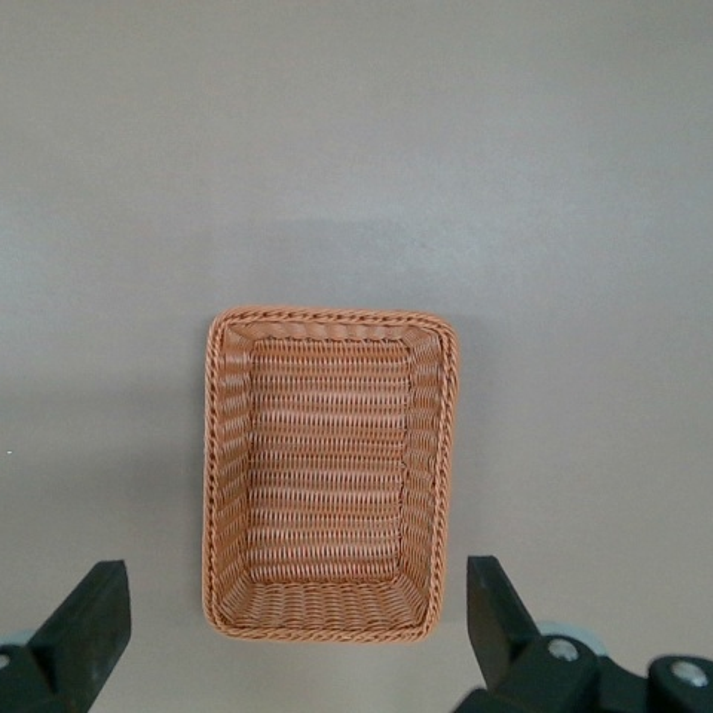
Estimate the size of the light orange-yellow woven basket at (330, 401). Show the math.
Actual size ~ 34.2 cm
Edges: (326, 641), (333, 309)
Size in the image = sqrt((333 - 326)**2 + (641 - 309)**2) = 332 px
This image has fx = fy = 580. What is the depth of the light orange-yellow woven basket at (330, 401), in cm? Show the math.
Depth = focal length * actual size / size in the image = 580 * 34.2 / 332 = 59.7 cm
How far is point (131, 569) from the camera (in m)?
0.640
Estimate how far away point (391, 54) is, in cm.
58.0
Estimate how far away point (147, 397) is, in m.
0.619
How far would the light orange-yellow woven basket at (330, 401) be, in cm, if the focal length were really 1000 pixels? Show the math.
Depth = focal length * actual size / size in the image = 1000 * 34.2 / 332 = 103.0 cm
